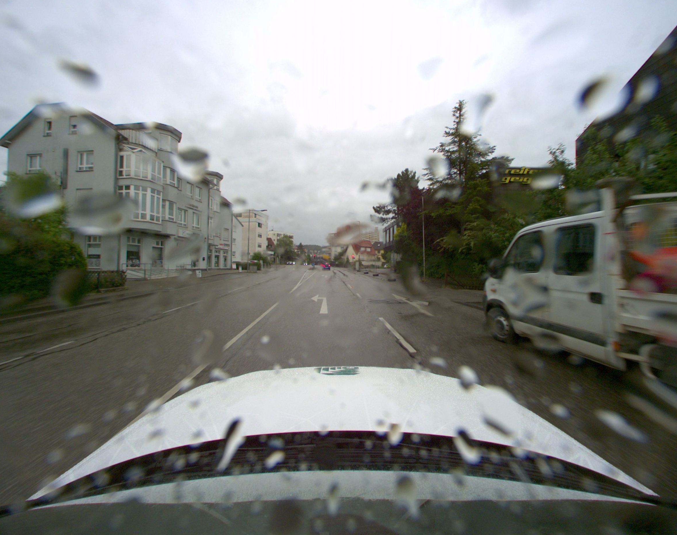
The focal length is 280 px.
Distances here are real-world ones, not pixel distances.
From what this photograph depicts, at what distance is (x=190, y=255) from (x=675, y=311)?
30.9m

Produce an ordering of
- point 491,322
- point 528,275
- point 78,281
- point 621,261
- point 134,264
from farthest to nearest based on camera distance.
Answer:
point 134,264 → point 78,281 → point 491,322 → point 528,275 → point 621,261

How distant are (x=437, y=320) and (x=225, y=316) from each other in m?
5.71

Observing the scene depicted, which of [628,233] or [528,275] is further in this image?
[528,275]

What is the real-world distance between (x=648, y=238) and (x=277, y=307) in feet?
27.5

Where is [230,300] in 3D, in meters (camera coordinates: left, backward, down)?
(4.39, -11.23, 1.32)

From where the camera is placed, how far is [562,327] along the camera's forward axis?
3.87 meters

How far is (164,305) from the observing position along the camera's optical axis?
990cm

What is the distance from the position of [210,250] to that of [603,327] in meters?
39.0

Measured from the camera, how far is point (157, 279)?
20.2m

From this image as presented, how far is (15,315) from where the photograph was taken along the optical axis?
8.93m

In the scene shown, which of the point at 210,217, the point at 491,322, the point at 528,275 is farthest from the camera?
the point at 210,217

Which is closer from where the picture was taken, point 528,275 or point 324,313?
point 528,275

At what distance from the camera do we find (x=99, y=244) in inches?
801

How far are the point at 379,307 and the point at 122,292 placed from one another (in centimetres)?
1215

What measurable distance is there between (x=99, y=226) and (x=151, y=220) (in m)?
3.28

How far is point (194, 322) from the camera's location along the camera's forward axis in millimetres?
7190

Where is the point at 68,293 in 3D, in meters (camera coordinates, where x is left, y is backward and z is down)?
(10.87, -11.03, 1.04)

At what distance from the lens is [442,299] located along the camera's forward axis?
36.2ft

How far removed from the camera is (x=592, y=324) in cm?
353

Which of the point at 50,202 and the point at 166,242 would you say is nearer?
the point at 50,202

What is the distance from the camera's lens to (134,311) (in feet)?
28.4

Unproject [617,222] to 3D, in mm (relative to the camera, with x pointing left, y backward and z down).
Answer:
(-3253, -3340, -519)
